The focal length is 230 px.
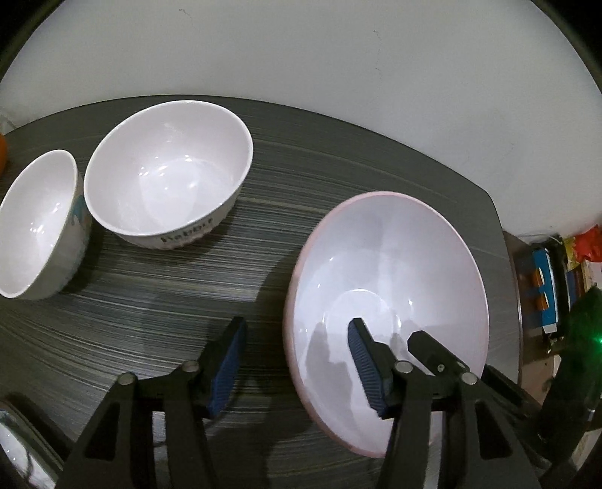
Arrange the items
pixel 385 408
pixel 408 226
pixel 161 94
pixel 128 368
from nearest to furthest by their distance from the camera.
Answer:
pixel 385 408 < pixel 128 368 < pixel 408 226 < pixel 161 94

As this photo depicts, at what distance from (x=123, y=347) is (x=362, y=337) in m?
0.150

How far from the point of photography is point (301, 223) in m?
0.185

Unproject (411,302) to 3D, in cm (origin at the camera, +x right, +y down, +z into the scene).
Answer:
(10.0, 3.9, 18.5)

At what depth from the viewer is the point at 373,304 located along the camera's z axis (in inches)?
7.17

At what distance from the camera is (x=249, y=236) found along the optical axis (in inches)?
6.63

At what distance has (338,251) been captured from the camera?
0.549ft

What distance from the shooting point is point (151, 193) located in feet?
0.506

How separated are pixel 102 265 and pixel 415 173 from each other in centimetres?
34.6

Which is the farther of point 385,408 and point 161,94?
point 161,94

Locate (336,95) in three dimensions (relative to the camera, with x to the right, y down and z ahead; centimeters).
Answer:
(4.2, -18.1, 21.0)

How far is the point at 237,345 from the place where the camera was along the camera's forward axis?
9.7 centimetres

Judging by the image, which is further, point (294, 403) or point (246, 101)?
point (246, 101)

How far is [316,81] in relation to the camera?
0.635ft

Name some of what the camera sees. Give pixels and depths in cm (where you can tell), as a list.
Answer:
- dark streaked worktop [150,301]: 13.2 cm
- lettered bowl [170,177]: 16.2 cm
- smaller patterned bowl [37,225]
- large bowl [387,301]: 18.6 cm

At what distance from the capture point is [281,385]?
0.143m

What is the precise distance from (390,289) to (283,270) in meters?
0.093

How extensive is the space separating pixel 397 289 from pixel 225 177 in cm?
17.1
